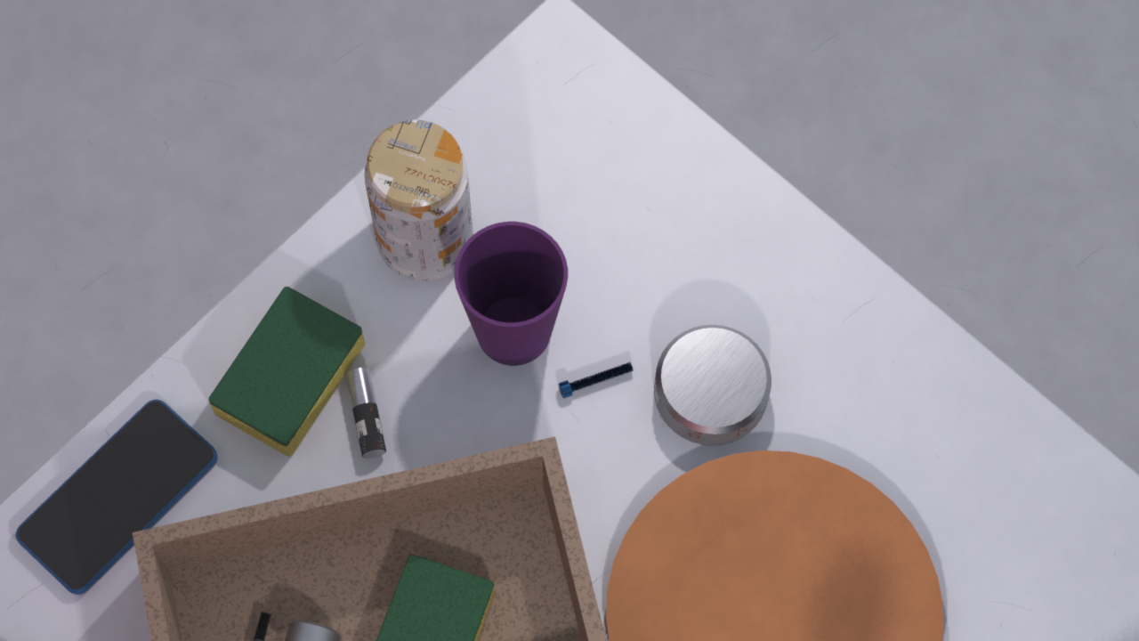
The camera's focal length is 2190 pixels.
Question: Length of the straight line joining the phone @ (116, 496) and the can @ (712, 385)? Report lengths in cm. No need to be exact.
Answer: 44 centimeters

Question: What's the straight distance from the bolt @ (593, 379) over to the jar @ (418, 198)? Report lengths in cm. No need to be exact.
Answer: 20 centimeters

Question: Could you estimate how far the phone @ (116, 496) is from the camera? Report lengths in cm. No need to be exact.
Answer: 159 centimeters

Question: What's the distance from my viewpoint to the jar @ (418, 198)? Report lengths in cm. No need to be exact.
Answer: 154 centimeters

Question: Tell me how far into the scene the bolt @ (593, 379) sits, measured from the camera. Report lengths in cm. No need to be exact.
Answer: 163 centimeters

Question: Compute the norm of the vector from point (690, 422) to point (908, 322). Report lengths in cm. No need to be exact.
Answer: 19 centimeters

